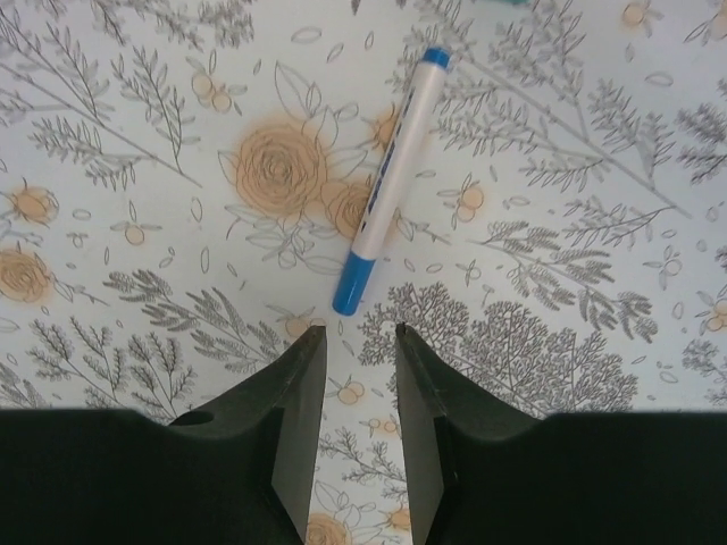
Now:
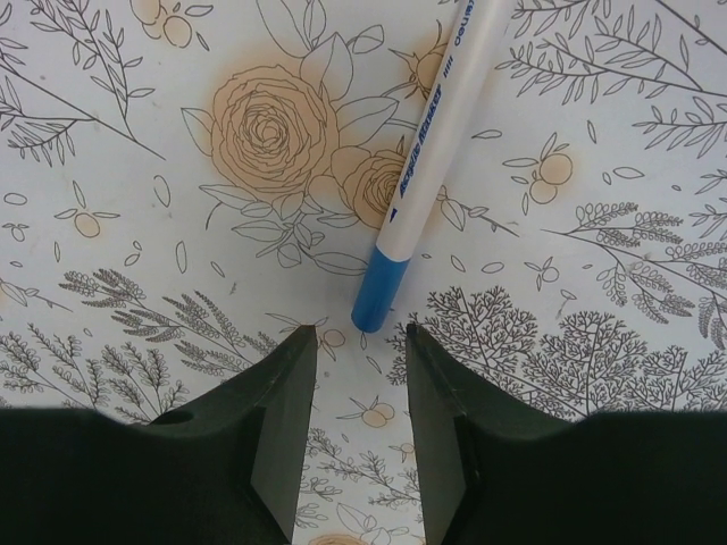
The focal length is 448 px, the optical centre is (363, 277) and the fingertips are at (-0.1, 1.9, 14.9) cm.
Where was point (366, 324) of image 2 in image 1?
[343, 313]
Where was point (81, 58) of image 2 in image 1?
[151, 117]
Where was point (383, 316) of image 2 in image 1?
[355, 306]
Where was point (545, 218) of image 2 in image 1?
[468, 232]
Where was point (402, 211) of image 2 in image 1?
[370, 224]
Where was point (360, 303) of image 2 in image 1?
[338, 296]
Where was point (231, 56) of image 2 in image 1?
[256, 119]
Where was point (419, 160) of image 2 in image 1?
[381, 189]
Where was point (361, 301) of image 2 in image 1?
[339, 295]
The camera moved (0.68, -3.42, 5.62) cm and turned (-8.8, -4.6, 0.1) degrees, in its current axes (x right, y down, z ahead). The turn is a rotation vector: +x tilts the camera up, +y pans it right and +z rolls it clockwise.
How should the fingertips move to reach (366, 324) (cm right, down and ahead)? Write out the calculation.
Same point in image 1: (343, 313)
Lens distortion: small
Corrected for the turn = (343, 313) rotated by (8.8, 4.6, -0.1) degrees = (379, 244)
Disparity in y = 244 − 324 = -80 px
Pixels from centre = 244 − 277 = -33 px
Depth = (focal length × move down − pixels from centre × move ahead) ÷ disparity = (448 × (-3.42) − (-33) × 5.62) ÷ (-80) = (-1532.16 − (-185.46)) ÷ (-80) = -1346.7 ÷ (-80) = 16.8 cm
Right of the camera = (x − centre x) × depth ÷ focal length = (366 − 363) × 16.8 ÷ 448 = 0.1 cm
Down from the camera = (y − centre y) × depth ÷ focal length = (324 − 277) × 16.8 ÷ 448 = 1.8 cm
From the fingertips = (right, down, depth) − fingertips = (0.1, 1.8, 16.8) − (-0.1, 1.9, 14.9) = (0.2, -0.1, 1.9) cm
Between the fingers? maybe
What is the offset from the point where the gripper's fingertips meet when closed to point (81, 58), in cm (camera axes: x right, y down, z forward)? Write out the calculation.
Same point in image 1: (151, 117)
Lens distortion: small
Corrected for the turn = (151, 117) rotated by (8.8, 4.6, -0.1) degrees = (180, 42)
Disparity in x = 180 − 81 = 99 px
Pixels from centre = 180 − 363 = -183 px
Depth = (focal length × move right − pixels from centre × move ahead) ÷ disparity = (448 × 0.68 − (-183) × 5.62) ÷ 99 = (304.64 − (-1028.46)) ÷ 99 = 1333.1 ÷ 99 = 13.5 cm
Right of the camera ≈ -8.7 cm
Down from the camera ≈ -6.7 cm
From the fingertips = (right, down, depth) − fingertips = (-8.7, -6.7, 13.5) − (-0.1, 1.9, 14.9) = (-8.6, -8.6, -1.4) cm
Between the fingers? no
